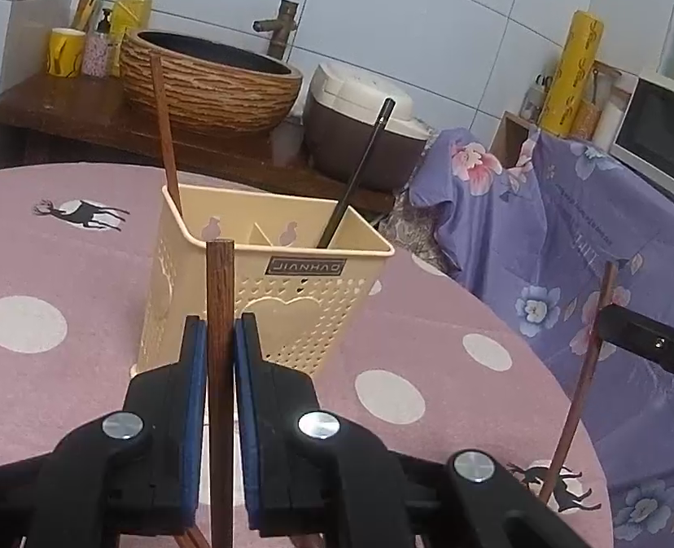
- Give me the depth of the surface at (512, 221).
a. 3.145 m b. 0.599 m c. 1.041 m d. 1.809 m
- c
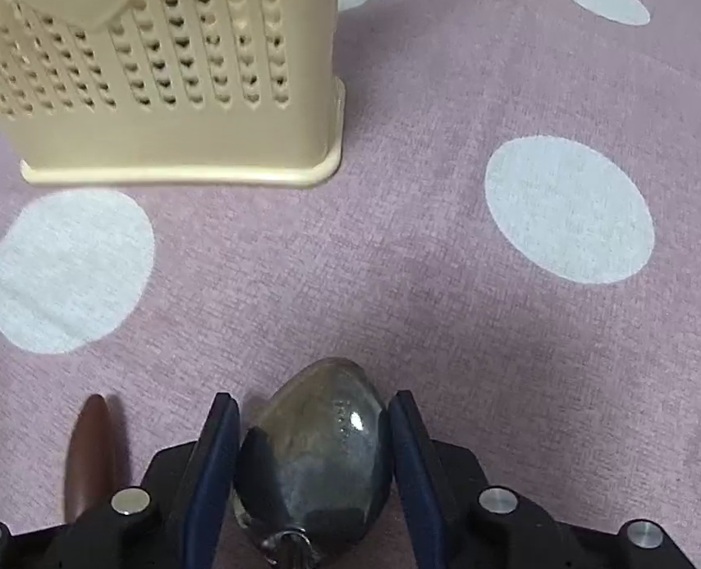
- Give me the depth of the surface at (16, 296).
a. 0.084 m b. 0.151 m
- b
